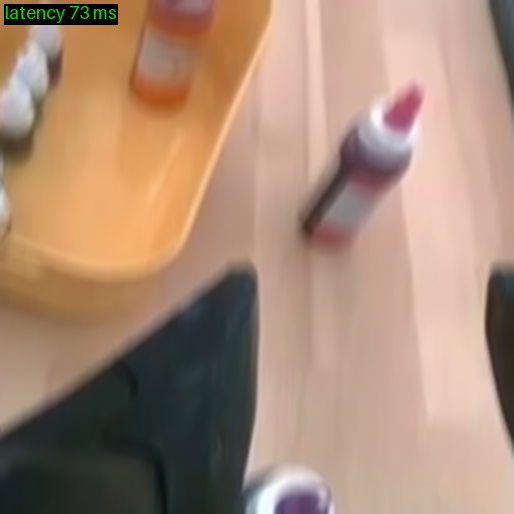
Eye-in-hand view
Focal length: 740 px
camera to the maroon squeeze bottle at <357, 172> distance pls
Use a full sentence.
Looking through the camera, the maroon squeeze bottle at <357, 172> is about 14.3 inches away.
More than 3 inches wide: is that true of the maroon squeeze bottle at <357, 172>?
Nope
